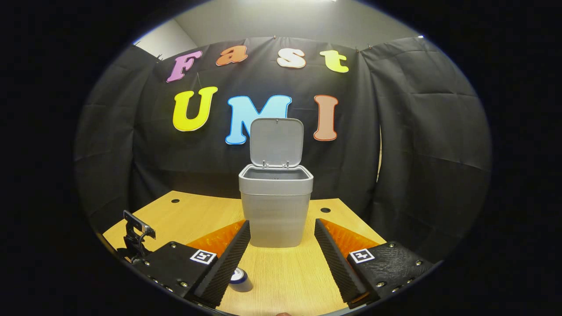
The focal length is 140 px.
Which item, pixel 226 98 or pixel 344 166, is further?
pixel 344 166

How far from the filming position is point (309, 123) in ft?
2.404

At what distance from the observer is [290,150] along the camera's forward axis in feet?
1.697

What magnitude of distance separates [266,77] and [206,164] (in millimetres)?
667

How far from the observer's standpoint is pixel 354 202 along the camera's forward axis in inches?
32.51

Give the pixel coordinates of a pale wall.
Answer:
[290,17]

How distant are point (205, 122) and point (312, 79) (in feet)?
2.236

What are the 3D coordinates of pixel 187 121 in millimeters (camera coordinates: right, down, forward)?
(-550, -269, 649)

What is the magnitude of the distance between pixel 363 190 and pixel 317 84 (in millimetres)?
800

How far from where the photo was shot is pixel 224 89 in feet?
2.148

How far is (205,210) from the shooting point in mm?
585

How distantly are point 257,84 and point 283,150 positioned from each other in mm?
489

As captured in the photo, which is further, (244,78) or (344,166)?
(344,166)

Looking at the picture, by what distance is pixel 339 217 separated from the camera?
1.905ft

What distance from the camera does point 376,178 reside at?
72.9 centimetres

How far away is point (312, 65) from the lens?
26.51 inches

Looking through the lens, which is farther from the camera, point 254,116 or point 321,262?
point 254,116

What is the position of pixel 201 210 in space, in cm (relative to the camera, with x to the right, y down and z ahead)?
(-40.0, 27.5, 57.1)
